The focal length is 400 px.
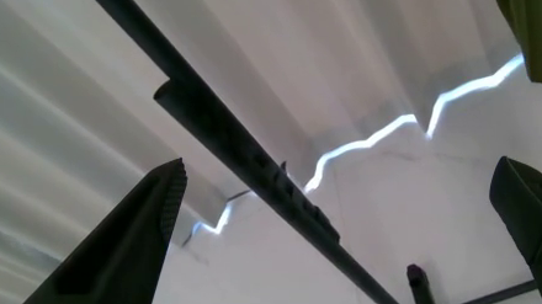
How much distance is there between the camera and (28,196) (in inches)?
52.41

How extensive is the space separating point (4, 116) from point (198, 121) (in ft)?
3.357

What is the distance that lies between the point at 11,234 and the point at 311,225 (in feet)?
4.254

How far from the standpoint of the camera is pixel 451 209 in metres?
0.927

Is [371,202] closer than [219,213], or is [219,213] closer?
[371,202]

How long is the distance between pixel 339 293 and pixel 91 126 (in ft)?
2.727

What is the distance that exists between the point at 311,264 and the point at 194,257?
50.0 centimetres

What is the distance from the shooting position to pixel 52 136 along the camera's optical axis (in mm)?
1206

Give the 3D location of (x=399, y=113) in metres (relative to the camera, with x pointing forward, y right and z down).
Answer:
(1.217, 0.400, -0.118)

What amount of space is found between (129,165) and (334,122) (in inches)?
25.64

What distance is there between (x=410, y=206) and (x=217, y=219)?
0.709 meters

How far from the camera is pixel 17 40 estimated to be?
1.052 m

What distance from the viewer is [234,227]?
1385mm

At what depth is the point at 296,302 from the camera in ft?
3.360

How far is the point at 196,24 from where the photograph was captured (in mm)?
1040

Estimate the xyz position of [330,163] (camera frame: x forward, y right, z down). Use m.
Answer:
(1.316, 0.201, 0.038)

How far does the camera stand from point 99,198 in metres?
1.354

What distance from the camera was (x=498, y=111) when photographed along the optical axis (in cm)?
104.1

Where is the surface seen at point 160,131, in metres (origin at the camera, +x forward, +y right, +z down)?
(1.266, -0.334, -0.062)

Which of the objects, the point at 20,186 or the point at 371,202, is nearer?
the point at 371,202

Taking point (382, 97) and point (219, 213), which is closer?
point (382, 97)
